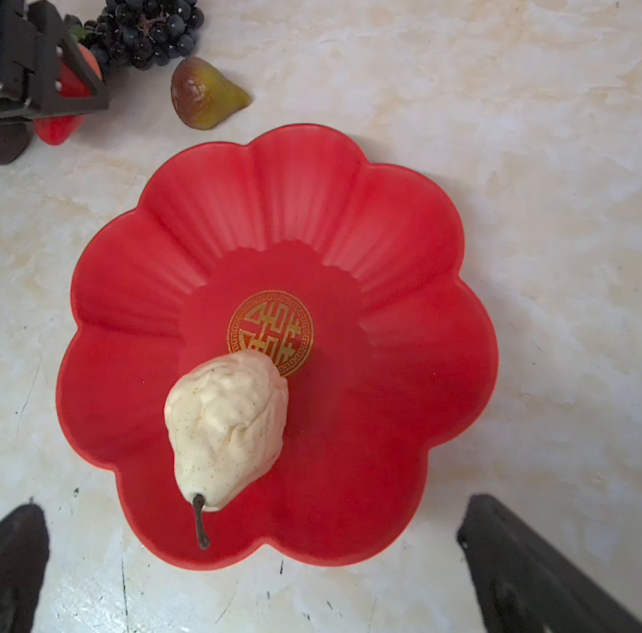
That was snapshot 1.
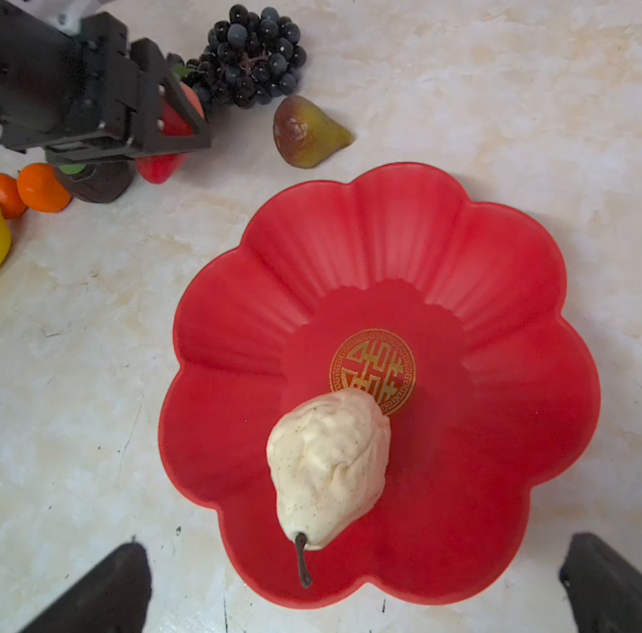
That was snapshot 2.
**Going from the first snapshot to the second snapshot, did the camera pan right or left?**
left

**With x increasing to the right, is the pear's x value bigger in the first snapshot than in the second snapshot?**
no

